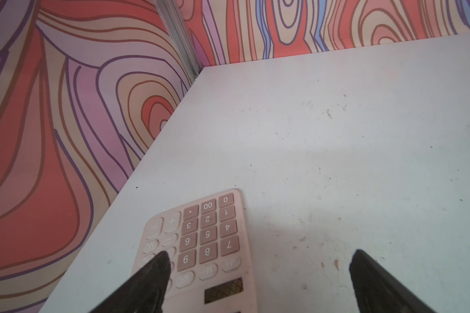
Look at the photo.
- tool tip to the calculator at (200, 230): 11.6 centimetres
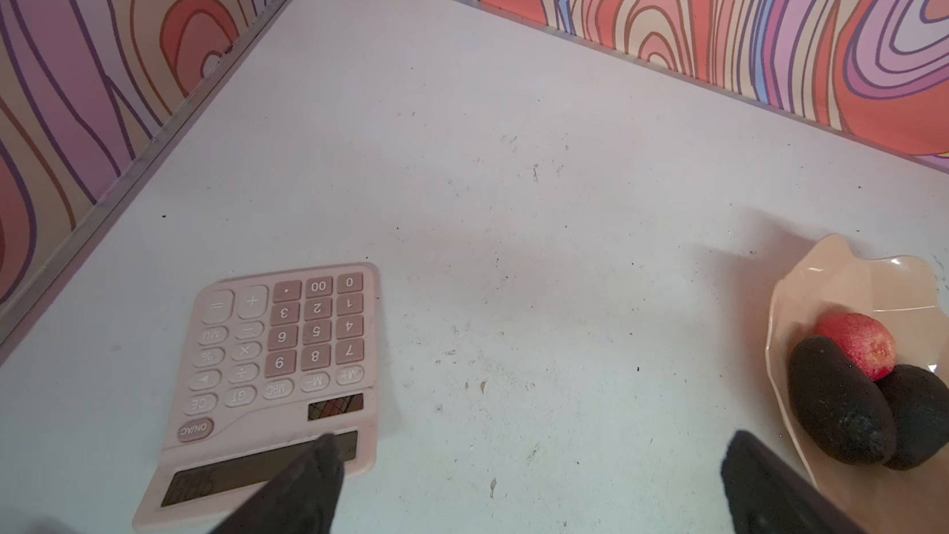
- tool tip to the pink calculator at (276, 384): 23.1 centimetres
